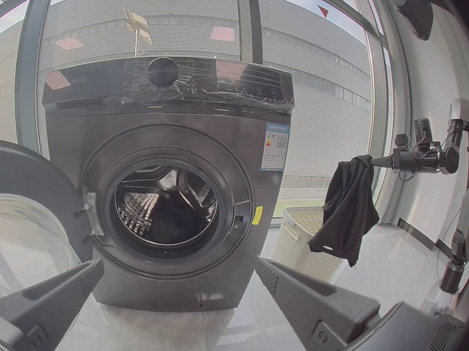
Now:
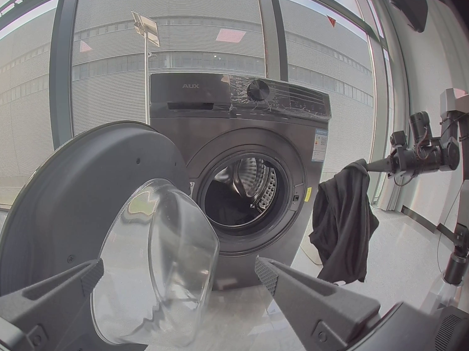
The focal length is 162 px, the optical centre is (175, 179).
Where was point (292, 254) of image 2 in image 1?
[245, 281]
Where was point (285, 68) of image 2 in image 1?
[260, 58]
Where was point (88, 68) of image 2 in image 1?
[53, 67]
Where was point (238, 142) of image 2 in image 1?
[141, 144]
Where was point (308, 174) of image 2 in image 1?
[256, 188]
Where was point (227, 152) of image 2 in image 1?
[128, 158]
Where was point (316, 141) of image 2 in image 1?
[268, 141]
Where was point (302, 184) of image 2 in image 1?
[247, 201]
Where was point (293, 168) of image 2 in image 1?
[231, 179]
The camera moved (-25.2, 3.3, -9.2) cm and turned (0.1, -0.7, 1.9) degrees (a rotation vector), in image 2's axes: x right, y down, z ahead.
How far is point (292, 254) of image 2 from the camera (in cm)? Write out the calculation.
Match in image 1: (245, 281)
Lens distortion: too large to triangulate
Depth ≈ 57.0 cm
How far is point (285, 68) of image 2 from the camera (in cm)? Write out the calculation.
Match in image 1: (260, 58)
Lens distortion: too large to triangulate
Depth ≈ 77.7 cm
